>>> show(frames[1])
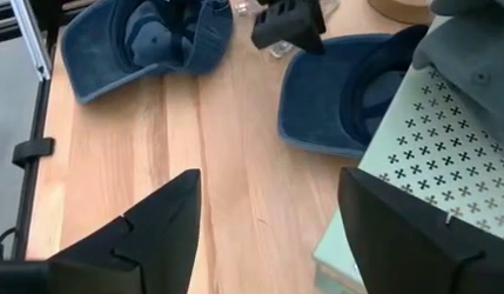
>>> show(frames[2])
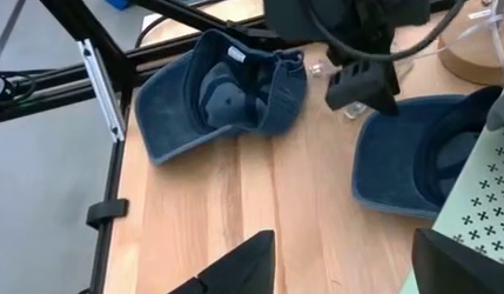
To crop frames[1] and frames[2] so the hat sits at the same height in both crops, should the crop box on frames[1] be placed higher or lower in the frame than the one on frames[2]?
higher
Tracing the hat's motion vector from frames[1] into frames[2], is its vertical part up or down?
down
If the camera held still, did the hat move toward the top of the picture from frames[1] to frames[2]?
no
